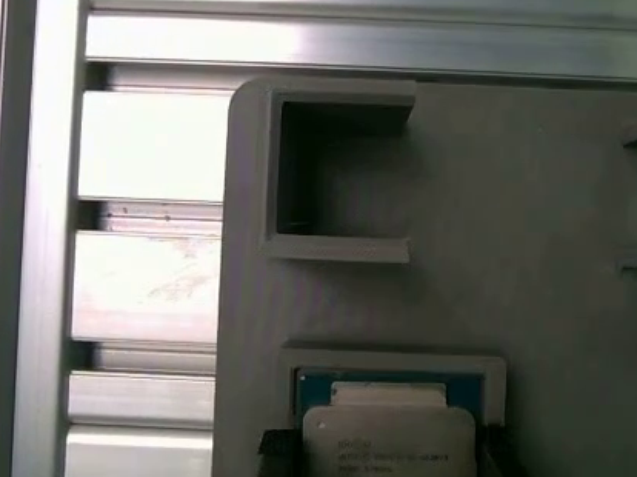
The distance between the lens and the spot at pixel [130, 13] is 7.0 inches.
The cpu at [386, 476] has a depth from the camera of 5.8 inches.
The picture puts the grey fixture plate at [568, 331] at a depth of 6.4 inches.
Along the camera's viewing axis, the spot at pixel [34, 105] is 7.0 inches out.
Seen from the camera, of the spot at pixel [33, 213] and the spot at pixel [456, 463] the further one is the spot at pixel [33, 213].
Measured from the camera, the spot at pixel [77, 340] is 7.1 inches away.
